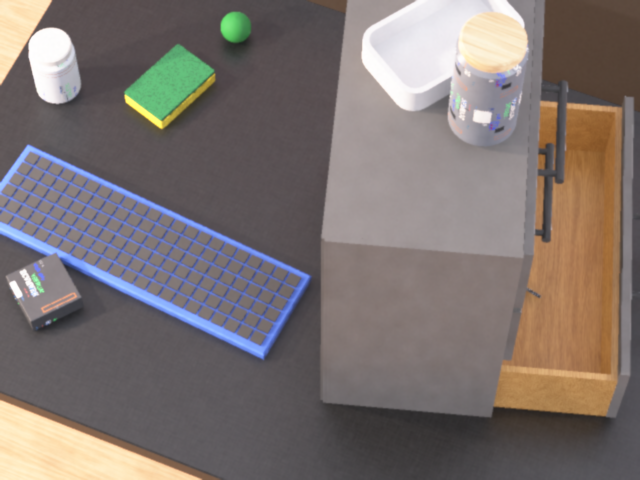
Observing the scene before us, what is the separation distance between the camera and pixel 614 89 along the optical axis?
114.36 inches

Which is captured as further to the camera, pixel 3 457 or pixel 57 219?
pixel 3 457

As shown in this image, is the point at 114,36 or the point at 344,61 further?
the point at 114,36

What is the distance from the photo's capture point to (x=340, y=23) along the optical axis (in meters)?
2.575

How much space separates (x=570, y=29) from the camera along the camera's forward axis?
9.259 feet

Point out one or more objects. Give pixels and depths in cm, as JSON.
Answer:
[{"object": "box", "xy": [45, 291], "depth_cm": 232.9}, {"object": "tray", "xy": [422, 48], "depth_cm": 204.9}]

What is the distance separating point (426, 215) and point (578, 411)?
0.450m

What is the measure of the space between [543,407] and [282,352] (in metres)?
0.337

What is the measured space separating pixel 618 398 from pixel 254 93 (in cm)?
67.4

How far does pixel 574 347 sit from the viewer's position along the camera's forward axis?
2310 millimetres

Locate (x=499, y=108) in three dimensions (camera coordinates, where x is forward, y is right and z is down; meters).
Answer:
(1.919, 0.190, -0.139)

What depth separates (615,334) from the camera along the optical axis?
2.209 m

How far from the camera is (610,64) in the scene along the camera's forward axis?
2855 millimetres

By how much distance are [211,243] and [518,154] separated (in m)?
0.542

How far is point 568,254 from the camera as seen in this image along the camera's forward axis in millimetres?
2378

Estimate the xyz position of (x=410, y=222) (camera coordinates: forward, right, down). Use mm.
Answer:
(1939, 97, -19)

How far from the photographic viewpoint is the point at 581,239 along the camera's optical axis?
2.389 meters
